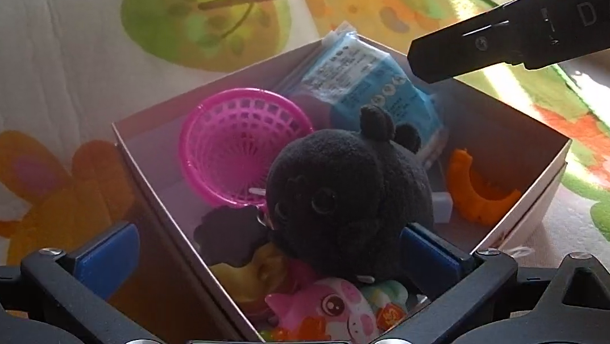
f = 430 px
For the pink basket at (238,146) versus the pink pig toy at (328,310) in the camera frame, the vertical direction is up.
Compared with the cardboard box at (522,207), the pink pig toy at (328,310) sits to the left in the photo.
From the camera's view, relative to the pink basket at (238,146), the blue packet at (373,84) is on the right.
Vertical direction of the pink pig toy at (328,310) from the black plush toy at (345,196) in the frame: down
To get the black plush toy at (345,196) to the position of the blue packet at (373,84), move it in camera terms 1 inch right, 2 inches up and 4 inches forward.
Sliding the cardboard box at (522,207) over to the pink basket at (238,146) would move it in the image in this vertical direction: up.
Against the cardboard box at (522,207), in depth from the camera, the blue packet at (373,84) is farther.
